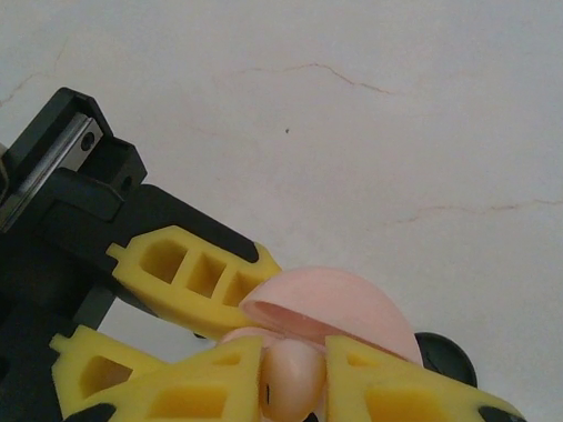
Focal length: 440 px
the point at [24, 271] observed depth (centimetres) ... 11
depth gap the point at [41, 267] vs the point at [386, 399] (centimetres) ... 4
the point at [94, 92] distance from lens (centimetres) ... 39
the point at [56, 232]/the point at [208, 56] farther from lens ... point at [208, 56]
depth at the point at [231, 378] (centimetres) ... 7
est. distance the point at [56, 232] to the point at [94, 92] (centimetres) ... 32
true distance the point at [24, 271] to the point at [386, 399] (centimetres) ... 9
